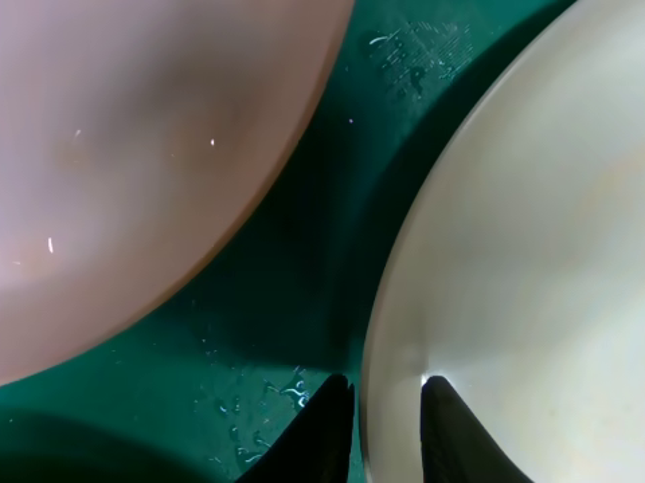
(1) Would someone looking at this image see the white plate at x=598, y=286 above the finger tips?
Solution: Yes.
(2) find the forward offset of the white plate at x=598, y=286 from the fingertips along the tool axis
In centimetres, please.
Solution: 1.8 centimetres more.
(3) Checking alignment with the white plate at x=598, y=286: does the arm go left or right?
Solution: Right, no doubt.
